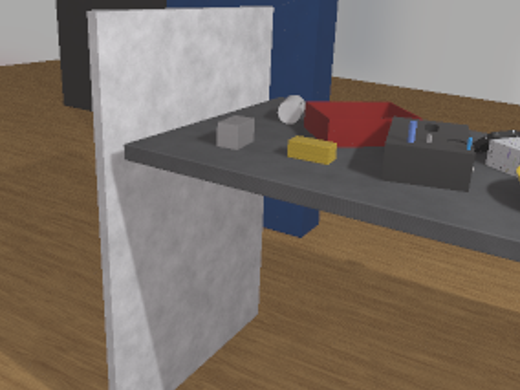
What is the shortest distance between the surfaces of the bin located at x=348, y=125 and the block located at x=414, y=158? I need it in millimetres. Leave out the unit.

11

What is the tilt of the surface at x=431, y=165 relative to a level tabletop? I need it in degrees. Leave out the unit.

90

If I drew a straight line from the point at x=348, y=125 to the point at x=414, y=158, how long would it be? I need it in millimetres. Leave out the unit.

204

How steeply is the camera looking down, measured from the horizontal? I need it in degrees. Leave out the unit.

21

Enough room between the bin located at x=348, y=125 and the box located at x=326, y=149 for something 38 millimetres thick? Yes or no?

yes

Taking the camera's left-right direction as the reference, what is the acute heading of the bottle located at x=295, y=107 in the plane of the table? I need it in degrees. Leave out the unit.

78

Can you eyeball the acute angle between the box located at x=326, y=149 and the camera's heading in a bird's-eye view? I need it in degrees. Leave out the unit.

64

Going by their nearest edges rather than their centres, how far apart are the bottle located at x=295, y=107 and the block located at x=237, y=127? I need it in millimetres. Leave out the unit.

155

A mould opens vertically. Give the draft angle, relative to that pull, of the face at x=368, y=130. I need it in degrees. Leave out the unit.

0

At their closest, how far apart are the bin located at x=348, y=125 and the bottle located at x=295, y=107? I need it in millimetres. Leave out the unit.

16

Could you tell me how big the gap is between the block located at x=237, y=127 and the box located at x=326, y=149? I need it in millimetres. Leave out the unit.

89

